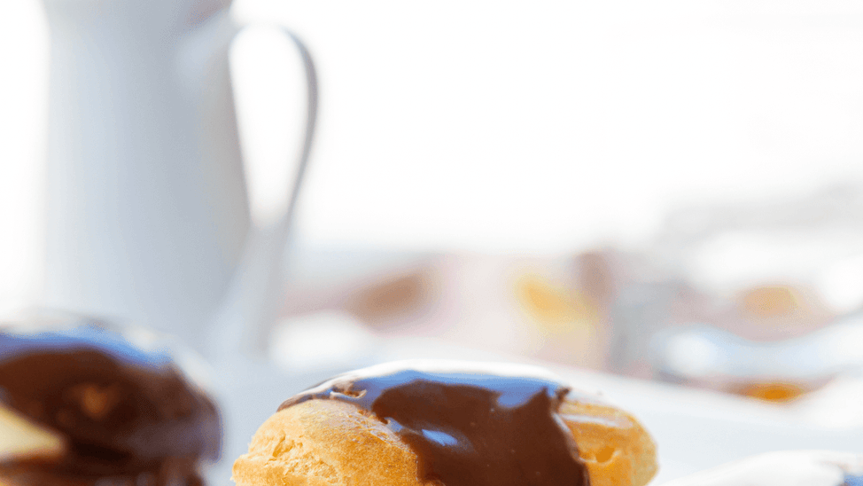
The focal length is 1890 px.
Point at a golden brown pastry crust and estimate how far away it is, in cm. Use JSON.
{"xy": [386, 471], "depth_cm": 27.1}
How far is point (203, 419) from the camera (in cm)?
34.7
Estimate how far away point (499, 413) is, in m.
0.278
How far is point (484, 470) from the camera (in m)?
0.272
